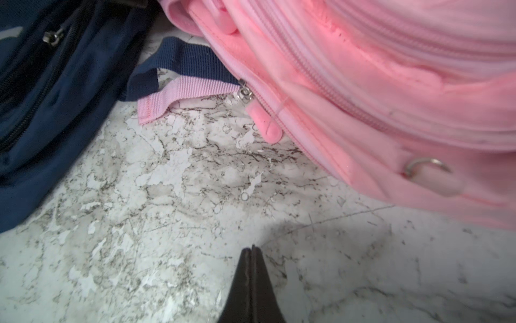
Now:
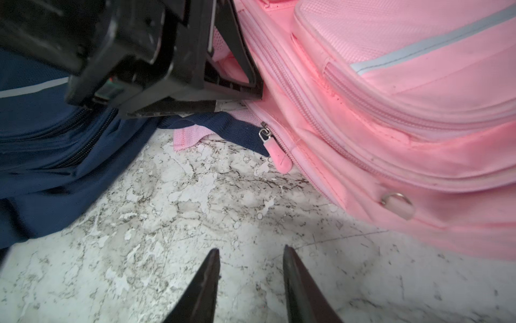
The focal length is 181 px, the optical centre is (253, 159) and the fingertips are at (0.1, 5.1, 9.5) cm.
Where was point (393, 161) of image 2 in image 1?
[421, 114]
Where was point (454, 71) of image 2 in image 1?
out of view
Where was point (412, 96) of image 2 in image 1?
[458, 6]
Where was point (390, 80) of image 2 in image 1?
out of view
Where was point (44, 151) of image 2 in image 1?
out of view
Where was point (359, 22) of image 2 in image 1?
out of view
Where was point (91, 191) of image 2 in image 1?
[41, 181]
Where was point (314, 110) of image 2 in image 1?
[308, 51]
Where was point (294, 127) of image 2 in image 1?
[279, 81]
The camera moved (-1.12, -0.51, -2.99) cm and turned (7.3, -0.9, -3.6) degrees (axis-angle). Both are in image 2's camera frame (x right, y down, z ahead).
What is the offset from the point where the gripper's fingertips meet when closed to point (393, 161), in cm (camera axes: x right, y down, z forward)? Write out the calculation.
Match in image 1: (421, 114)
Lens distortion: small
Corrected for the turn = (421, 114) rotated by (-7.3, 0.9, 3.6) degrees = (425, 148)
Parallax in x = 425 - 393 = 32 px
Pixels from centre = 425 - 253 = 172 px
Depth = (focal length * move right - pixels from centre * move ahead) / parallax = (181 * (-1.12) - 172 * (-2.99)) / 32 = (-202.72 - (-514.28)) / 32 = 311.56 / 32 = 9.7 cm
Right of the camera = (x - centre x) * depth / focal length = (393 - 253) * 9.7 / 181 = 7.5 cm
Down from the camera = (y - centre y) * depth / focal length = (161 - 159) * 9.7 / 181 = 0.1 cm
Offset = (right, down, depth) - fingertips = (7.5, 0.1, 9.7) - (0.1, 5.1, 9.5) = (7.4, -5.0, 0.2) cm
Between the fingers? no
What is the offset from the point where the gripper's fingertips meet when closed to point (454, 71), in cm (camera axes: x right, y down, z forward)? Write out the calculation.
Match in image 1: out of view, so can't triangulate
Depth ~ 9.8 cm
Right of the camera ~ 11.0 cm
Down from the camera ~ -4.4 cm
Offset = (right, down, depth) - fingertips = (11.0, -4.4, 9.8) - (0.1, 5.1, 9.5) = (10.9, -9.5, 0.3) cm
Between the fingers? no
